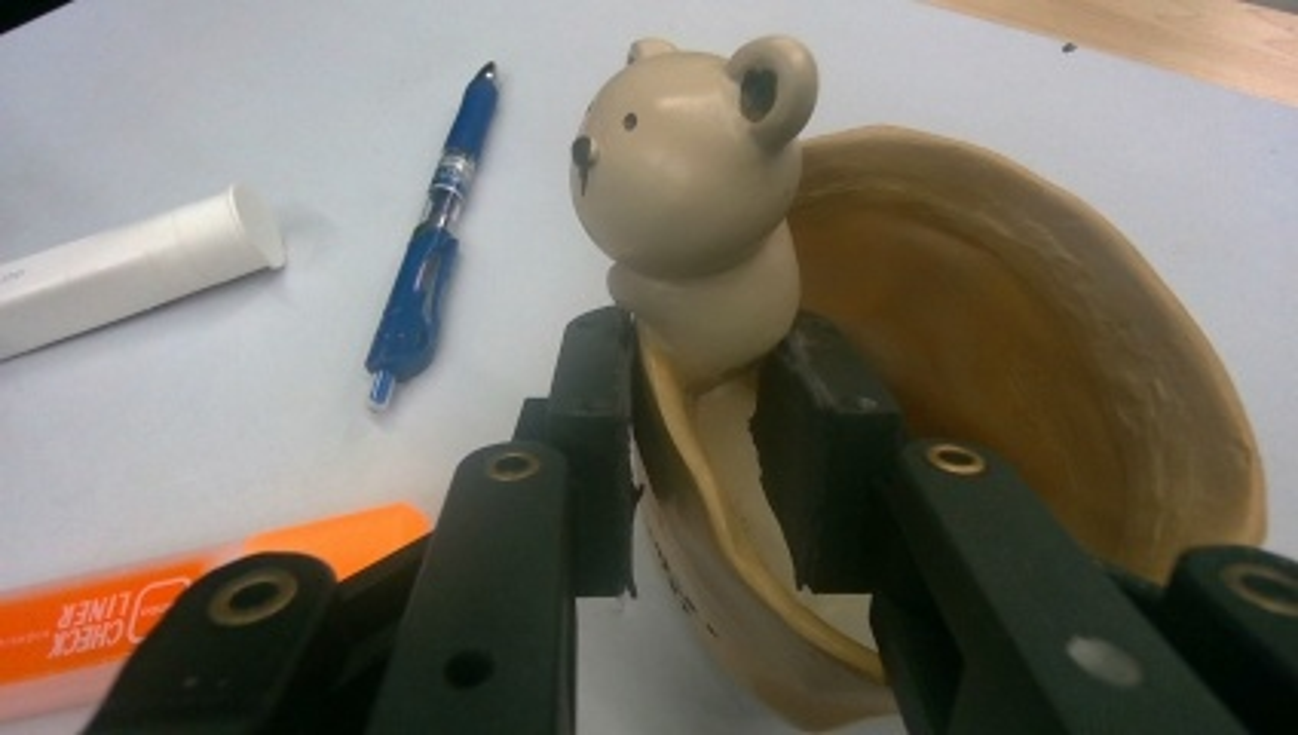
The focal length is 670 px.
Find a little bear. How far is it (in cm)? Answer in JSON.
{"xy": [687, 157], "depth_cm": 6.3}
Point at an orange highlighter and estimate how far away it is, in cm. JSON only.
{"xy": [78, 620], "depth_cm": 13.2}
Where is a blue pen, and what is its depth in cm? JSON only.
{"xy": [402, 344], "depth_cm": 17.4}
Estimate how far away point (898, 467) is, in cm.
7.2
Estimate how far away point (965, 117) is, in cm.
22.1
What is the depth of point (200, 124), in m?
0.254
